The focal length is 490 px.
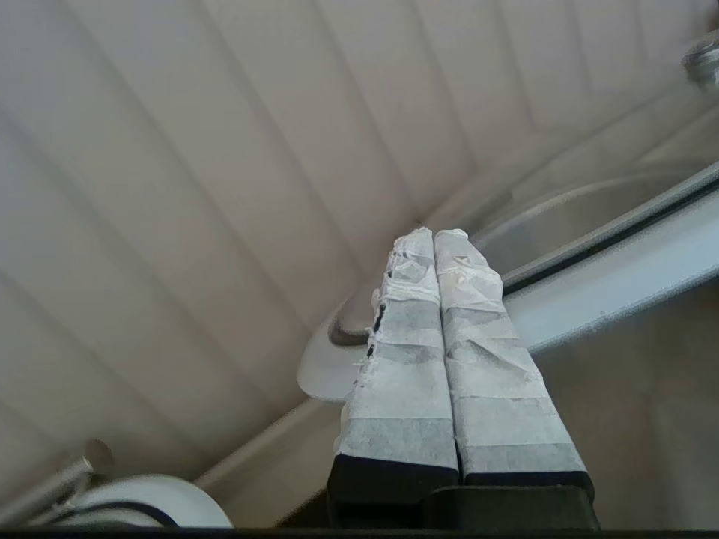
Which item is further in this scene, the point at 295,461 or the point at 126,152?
the point at 295,461

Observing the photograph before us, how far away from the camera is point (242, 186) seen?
37.3 cm

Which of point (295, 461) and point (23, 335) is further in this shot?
point (295, 461)

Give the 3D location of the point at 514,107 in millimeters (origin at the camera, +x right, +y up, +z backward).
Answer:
(142, 148, -434)

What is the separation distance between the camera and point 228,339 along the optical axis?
0.424m

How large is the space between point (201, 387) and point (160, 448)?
0.231ft

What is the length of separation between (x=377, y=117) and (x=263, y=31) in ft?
0.344

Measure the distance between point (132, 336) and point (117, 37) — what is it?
213 mm

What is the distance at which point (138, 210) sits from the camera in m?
0.352

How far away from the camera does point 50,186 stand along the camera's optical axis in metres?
0.327

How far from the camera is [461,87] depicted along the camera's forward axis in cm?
40.6

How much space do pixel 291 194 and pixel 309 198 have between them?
15 millimetres

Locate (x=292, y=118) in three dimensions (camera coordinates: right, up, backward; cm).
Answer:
(-4.9, 11.2, -36.6)

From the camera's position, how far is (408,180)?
16.89 inches

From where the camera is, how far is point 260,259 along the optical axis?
0.405m

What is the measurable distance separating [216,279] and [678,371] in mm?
352

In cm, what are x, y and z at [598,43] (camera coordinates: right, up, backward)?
(21.9, 20.8, -43.1)

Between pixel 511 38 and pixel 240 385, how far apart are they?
1.261 feet

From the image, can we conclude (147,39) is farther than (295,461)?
No

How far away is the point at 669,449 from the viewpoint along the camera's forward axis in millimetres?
293

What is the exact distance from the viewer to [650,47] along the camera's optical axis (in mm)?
450
